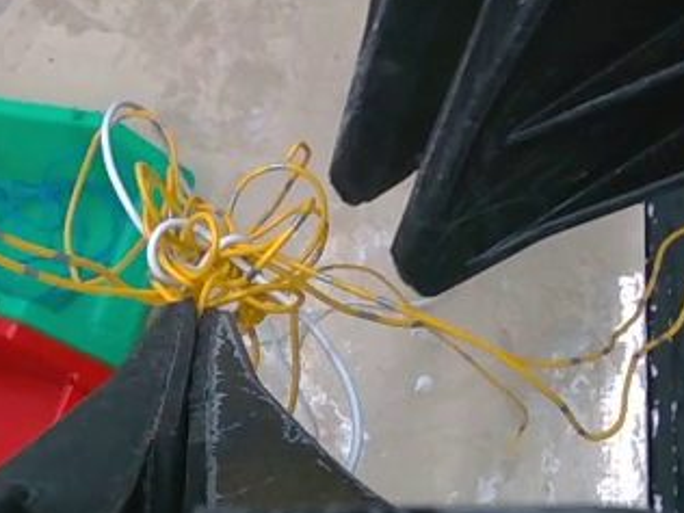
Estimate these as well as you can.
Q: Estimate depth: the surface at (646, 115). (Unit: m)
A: 0.167
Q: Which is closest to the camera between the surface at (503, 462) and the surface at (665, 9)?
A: surface at (665, 9)
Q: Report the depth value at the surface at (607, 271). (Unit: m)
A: 0.467
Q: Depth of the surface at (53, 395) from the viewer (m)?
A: 0.456
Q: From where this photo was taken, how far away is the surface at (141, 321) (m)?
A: 0.449
